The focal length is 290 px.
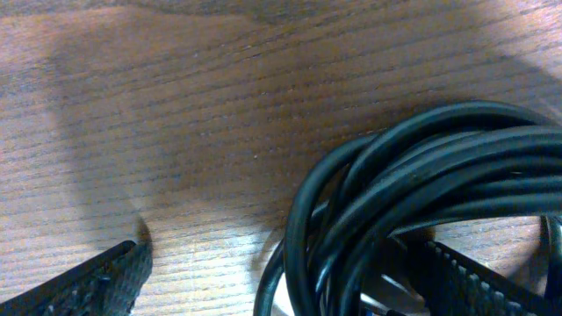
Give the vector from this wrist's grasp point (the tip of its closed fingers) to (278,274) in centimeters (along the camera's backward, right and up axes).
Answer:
(0.0, -0.1, -0.5)

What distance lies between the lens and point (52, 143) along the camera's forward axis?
89 mm

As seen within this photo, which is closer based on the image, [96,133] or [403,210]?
[403,210]

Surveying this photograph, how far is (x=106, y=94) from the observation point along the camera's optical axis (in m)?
0.08

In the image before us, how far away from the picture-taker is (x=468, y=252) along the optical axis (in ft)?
0.32

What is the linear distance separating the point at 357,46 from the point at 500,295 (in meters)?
0.07

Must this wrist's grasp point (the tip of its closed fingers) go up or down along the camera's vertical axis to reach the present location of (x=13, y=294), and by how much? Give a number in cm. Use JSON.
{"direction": "down", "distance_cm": 1.8}

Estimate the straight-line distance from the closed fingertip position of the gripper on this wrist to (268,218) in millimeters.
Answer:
14

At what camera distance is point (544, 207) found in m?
0.06

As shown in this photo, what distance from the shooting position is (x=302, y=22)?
0.252ft

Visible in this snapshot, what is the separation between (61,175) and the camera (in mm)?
92

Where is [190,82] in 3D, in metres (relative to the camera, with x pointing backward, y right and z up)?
(-0.082, -0.027, 0.022)

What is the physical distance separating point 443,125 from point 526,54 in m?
0.03

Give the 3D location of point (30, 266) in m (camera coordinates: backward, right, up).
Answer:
(-0.104, -0.093, -0.040)

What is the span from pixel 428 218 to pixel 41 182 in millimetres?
118

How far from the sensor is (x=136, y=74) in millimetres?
82

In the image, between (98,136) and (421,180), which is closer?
(421,180)

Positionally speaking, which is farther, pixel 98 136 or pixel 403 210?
pixel 98 136

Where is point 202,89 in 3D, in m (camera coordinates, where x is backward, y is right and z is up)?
(-0.083, -0.024, 0.020)

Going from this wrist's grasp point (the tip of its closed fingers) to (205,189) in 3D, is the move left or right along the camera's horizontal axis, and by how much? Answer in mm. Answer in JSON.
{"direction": "left", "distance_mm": 24}

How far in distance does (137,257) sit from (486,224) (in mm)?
112

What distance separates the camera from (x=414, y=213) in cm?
6.8

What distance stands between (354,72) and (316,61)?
11 millimetres

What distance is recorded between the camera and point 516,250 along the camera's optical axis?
0.10 m

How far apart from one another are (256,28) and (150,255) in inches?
3.07
